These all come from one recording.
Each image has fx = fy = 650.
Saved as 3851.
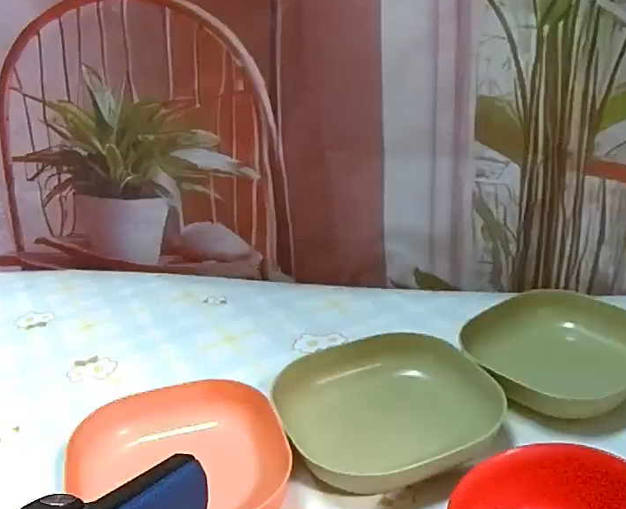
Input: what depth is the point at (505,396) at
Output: 18.3 inches.
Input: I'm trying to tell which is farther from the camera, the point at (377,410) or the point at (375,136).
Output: The point at (375,136).
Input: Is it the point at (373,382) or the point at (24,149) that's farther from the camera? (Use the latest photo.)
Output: The point at (24,149).
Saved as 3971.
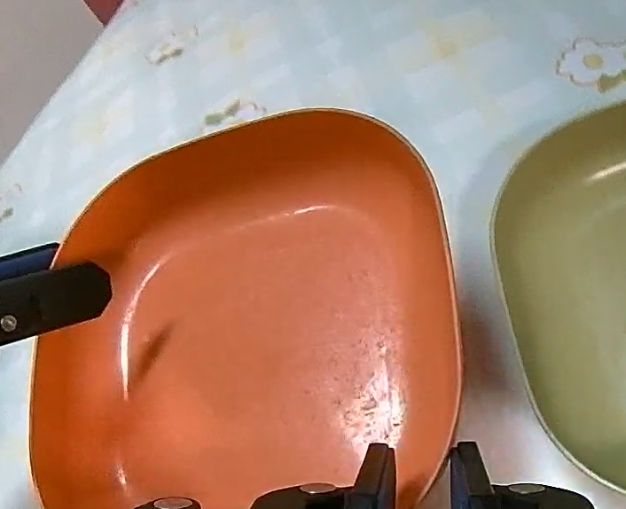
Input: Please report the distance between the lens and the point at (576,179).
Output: 9.0 inches.
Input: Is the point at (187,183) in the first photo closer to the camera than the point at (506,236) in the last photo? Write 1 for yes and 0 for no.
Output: 0
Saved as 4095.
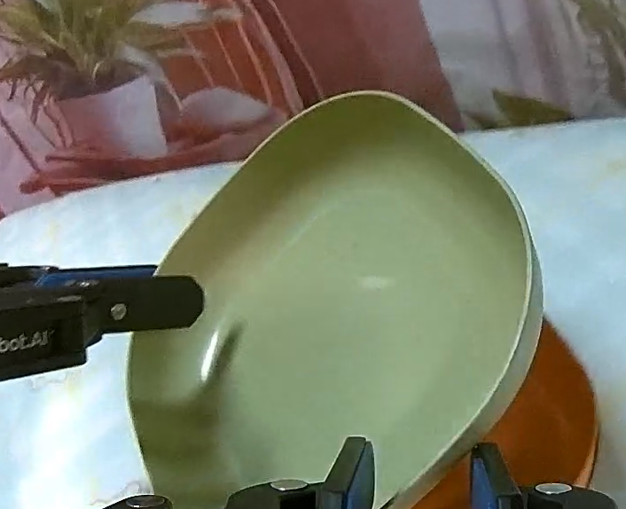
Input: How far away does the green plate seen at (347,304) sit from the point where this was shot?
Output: 8.1 inches.
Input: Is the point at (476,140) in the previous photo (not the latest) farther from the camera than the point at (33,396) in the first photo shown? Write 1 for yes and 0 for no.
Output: 0
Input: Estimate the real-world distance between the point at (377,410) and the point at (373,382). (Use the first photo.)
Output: 1.3 inches.
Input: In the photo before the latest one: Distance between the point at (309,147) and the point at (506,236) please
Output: 2.9 inches.
